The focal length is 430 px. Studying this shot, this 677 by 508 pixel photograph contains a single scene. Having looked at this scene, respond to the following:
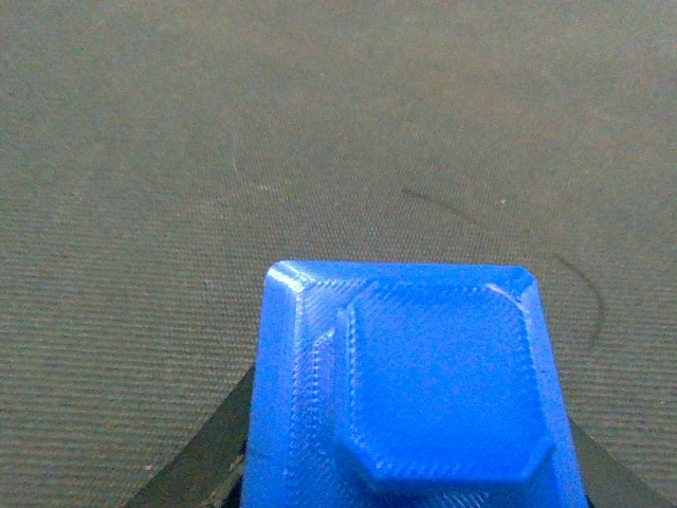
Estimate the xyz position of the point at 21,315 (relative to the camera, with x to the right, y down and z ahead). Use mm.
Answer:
(-108, 17, 142)

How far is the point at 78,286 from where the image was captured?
146mm

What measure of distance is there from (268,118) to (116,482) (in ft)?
0.518

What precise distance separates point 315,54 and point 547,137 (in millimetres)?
131

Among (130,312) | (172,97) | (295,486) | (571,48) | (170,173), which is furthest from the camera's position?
(571,48)

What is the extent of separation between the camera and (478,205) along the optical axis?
0.593ft

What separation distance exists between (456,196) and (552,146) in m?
0.067

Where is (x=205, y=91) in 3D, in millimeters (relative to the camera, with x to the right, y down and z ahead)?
(-70, -86, 211)

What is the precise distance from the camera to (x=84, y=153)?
182 mm

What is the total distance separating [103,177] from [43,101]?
0.201 feet

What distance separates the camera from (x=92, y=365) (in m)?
0.134

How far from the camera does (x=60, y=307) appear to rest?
0.470 ft

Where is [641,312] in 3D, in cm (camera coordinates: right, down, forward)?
(10.9, 1.8, 15.8)

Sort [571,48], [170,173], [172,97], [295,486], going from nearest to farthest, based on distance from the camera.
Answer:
[295,486], [170,173], [172,97], [571,48]

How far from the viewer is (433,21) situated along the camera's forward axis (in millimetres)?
272

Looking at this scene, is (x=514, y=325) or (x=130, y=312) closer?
(x=514, y=325)

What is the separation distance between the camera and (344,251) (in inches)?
6.43

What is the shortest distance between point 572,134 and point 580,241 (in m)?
0.073

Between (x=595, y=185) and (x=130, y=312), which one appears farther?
(x=595, y=185)

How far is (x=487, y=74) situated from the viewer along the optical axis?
241mm

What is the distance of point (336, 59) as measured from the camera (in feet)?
0.769

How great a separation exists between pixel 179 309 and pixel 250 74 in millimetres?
136

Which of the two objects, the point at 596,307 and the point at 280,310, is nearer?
the point at 280,310
